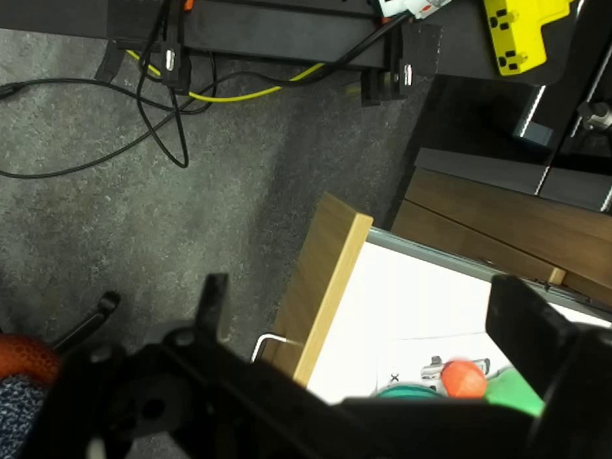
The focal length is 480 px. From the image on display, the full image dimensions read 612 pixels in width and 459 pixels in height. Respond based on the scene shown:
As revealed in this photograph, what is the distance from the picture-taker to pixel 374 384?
2.112ft

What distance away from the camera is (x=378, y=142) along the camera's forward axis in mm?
1314

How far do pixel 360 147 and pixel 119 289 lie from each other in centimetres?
76.3

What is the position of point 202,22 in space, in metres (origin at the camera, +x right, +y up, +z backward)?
(-0.105, 0.211, -0.483)

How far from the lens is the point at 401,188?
1.343 m

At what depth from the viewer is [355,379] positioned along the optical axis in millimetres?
634

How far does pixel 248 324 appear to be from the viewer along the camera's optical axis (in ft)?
4.439

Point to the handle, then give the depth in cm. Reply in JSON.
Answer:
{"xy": [269, 337], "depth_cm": 55.6}

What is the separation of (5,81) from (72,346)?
70.2cm

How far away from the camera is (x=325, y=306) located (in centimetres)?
48.1

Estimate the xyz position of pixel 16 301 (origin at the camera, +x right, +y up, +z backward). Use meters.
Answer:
(-0.804, -0.201, -1.276)

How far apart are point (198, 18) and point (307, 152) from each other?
0.815m

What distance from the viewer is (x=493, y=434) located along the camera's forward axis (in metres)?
0.091

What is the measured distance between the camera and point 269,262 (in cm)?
133.2

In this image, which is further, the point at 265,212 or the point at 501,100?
the point at 265,212

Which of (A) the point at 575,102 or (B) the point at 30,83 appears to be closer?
(A) the point at 575,102

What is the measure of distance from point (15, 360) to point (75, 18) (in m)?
0.608

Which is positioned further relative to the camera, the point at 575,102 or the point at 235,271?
the point at 235,271
